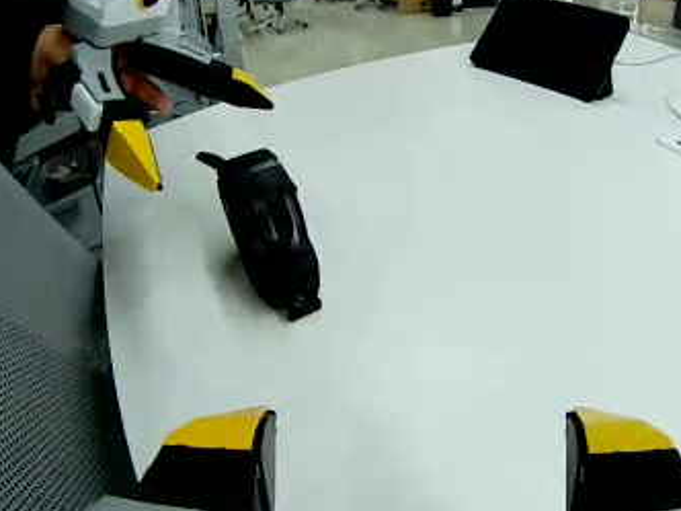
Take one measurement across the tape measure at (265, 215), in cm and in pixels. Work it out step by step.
Physical size ≈ 10.9 cm
Edge pixels: (240, 156), (307, 315)
Apparent size = sqrt((307 - 240)^2 + (315 - 156)^2) = 173 px
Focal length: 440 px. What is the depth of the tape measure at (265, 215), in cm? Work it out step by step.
Distance = focal length * physical size / apparent size = 440 * 10.9 / 173 = 27.7 cm
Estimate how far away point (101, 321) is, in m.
0.274
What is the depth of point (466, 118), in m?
0.507
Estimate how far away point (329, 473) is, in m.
0.183
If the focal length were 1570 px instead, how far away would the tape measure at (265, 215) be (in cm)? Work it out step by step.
Distance = focal length * physical size / apparent size = 1570 * 10.9 / 173 = 98.9 cm
